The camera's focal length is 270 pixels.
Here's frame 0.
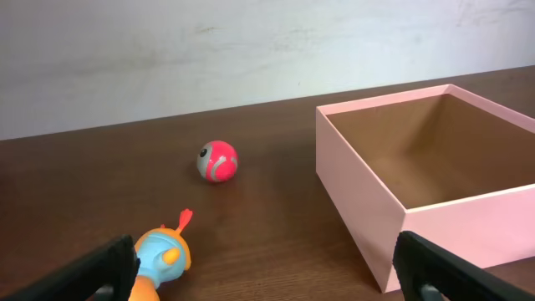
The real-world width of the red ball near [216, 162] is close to 2.3 inches.
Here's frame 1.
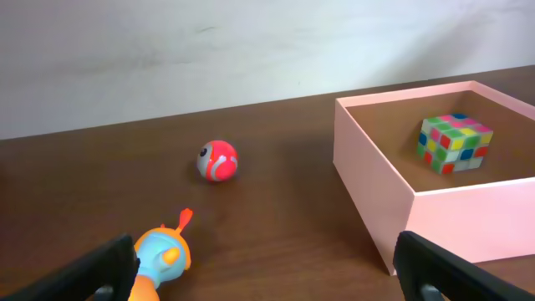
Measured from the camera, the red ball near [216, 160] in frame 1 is 14.8 inches away.
